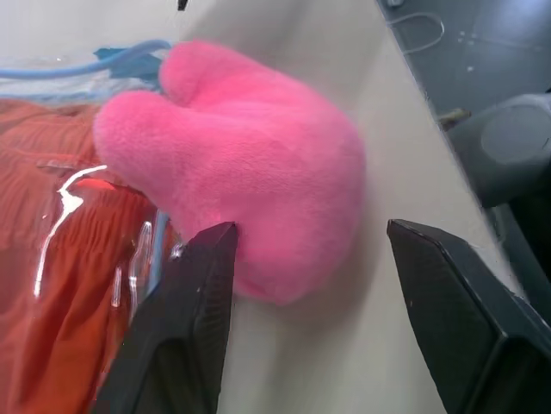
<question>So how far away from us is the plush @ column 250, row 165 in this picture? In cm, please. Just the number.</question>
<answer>10.1</answer>
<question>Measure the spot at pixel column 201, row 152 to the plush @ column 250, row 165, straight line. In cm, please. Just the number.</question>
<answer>1.7</answer>
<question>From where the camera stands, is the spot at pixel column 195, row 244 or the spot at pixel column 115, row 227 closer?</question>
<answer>spot at pixel column 195, row 244</answer>
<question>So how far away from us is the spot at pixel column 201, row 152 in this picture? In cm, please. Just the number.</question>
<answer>10.5</answer>
